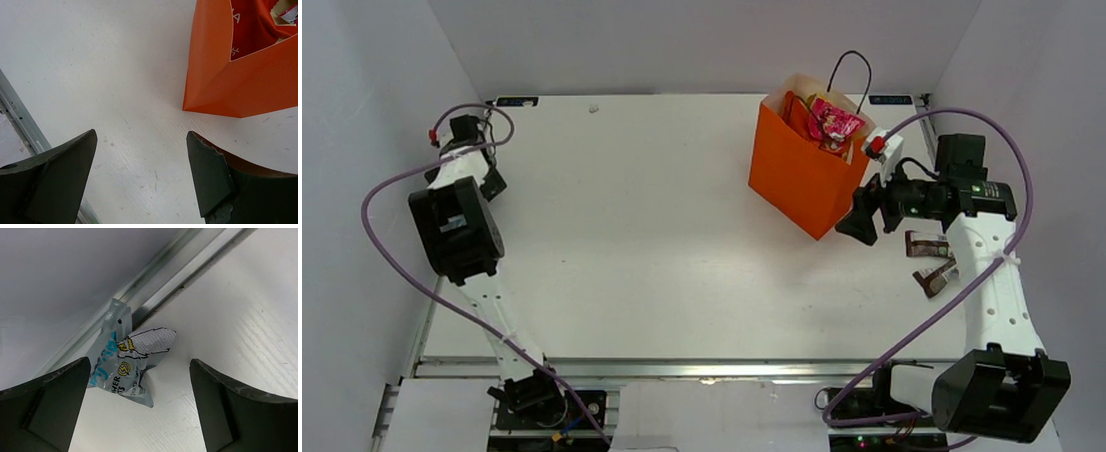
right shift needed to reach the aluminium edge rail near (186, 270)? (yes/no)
yes
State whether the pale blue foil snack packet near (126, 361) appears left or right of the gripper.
left
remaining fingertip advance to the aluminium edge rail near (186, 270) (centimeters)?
5.6
